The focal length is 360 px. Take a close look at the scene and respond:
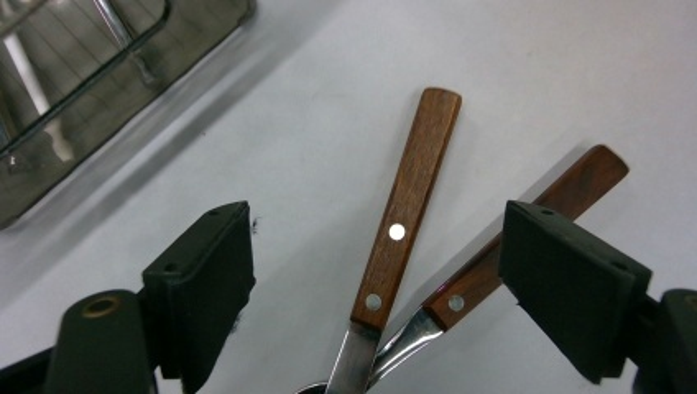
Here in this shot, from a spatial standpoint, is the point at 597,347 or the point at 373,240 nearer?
the point at 597,347

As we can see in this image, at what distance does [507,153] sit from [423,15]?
72mm

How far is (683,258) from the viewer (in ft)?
0.467

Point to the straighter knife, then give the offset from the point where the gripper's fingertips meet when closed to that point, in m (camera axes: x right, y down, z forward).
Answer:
(406,210), offset (0.013, -0.002, 0.024)

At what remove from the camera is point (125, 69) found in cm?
13.3

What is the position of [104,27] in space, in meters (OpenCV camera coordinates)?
(-0.107, -0.075, 0.155)

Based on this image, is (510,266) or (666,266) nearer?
(510,266)

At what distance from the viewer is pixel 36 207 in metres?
0.148

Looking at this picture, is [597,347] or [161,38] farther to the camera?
[161,38]

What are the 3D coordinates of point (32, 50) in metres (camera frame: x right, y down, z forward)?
(-0.137, -0.064, 0.154)

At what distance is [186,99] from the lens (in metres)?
0.154

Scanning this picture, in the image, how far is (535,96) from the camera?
6.00 inches

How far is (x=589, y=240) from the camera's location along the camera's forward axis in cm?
7.3

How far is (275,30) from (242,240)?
11.1 centimetres

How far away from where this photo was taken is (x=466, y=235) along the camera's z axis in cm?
14.5

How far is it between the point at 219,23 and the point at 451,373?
0.559ft

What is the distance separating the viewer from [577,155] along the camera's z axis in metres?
0.149

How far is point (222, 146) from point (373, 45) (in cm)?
7.9
